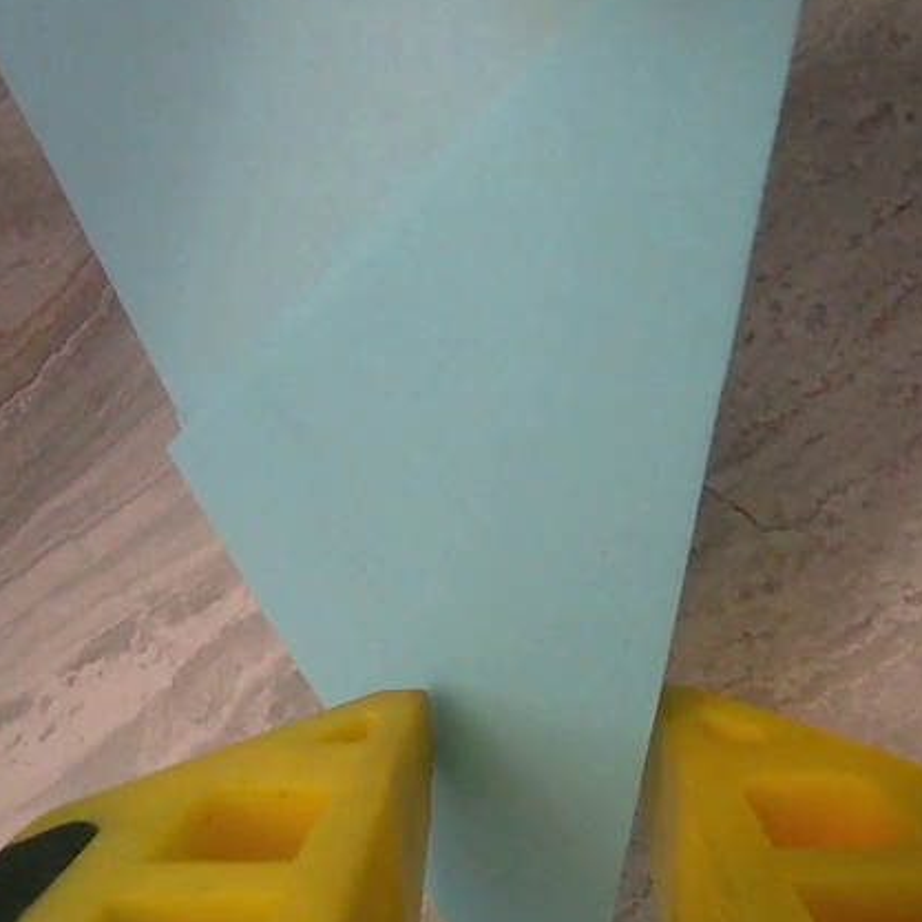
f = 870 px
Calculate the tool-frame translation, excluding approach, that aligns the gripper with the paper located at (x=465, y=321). Left by 0.7 cm / up by 4.2 cm.
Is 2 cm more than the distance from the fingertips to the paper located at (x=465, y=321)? No.
